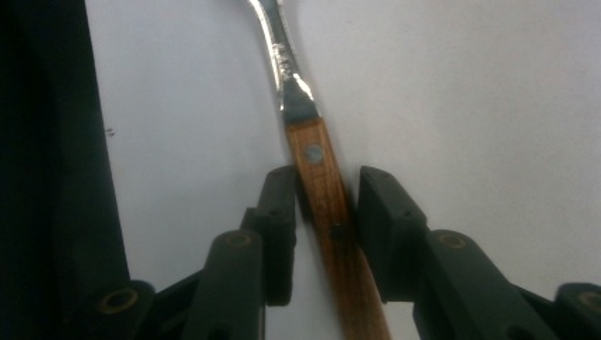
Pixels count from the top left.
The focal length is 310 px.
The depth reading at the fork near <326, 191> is 3.7 inches.
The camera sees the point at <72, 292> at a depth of 4.5 inches.
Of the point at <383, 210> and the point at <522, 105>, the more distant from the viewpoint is the point at <522, 105>.
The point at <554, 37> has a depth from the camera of 4.2 inches.
